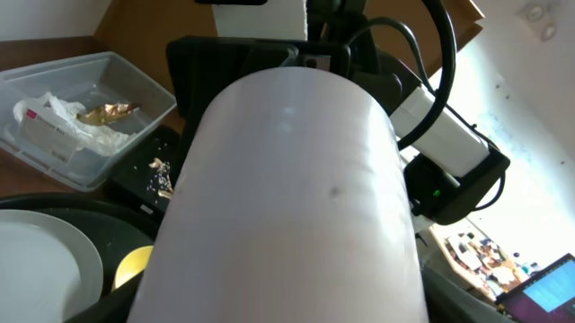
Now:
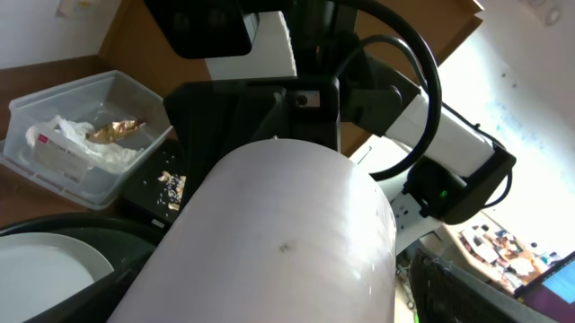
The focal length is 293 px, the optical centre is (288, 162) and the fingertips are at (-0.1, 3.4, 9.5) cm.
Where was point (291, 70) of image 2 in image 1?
[303, 34]
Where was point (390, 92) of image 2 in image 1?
[391, 80]
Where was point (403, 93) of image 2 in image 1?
[404, 84]
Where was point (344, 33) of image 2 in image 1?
[353, 13]
